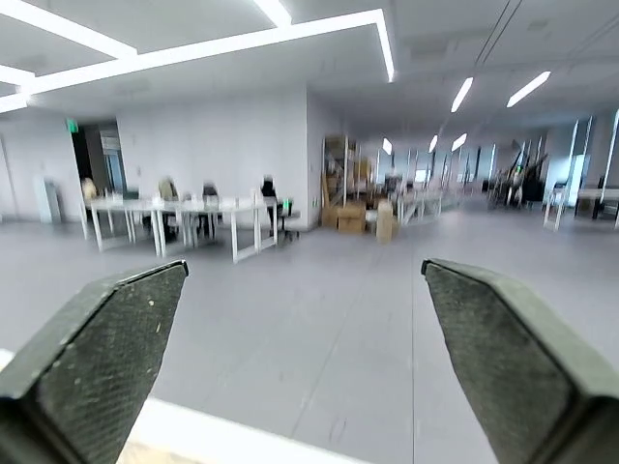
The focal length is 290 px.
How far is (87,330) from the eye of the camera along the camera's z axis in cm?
5.7

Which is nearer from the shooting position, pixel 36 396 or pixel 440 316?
pixel 36 396

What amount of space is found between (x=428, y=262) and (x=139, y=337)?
0.086 m

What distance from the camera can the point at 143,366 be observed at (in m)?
0.074

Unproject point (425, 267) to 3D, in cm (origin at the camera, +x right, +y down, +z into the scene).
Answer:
(3.9, 0.6, 9.7)

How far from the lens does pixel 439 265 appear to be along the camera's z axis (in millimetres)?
86

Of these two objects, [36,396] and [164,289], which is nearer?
[36,396]

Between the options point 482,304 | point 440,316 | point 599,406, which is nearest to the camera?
point 599,406

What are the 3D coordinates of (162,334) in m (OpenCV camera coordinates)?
(-0.041, 0.024, 0.084)

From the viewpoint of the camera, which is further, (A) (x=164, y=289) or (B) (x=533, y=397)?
(A) (x=164, y=289)

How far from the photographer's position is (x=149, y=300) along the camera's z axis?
0.257 ft

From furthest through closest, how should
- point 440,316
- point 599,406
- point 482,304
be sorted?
point 440,316, point 482,304, point 599,406

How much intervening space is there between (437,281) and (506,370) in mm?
32

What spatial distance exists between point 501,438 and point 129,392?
0.082 metres

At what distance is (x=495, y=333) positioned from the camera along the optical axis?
0.209ft

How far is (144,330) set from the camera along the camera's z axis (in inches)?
2.97

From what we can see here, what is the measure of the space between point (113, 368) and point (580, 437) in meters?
0.086

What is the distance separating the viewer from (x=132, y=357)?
0.070 metres

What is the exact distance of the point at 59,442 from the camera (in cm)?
4.8

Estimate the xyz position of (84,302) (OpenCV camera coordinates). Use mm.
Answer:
(-47, 11, 63)

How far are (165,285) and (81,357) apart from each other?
3.4cm

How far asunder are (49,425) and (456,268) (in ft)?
0.295

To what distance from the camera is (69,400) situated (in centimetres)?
5.0
